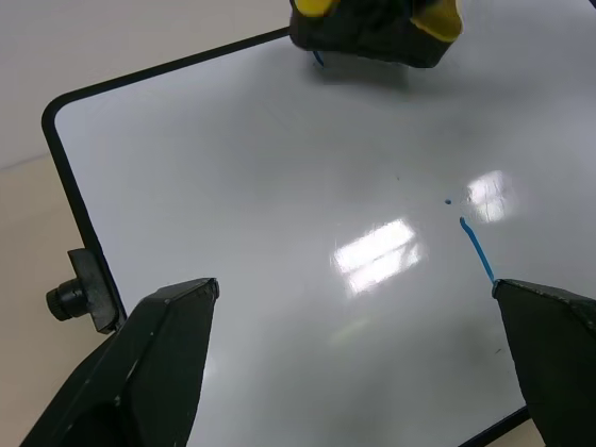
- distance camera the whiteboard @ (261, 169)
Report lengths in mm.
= 177
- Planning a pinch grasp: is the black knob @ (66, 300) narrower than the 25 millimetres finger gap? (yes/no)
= Yes
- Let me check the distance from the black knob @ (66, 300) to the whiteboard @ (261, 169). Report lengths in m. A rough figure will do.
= 0.09
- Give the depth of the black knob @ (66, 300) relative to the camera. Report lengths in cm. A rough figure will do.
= 15
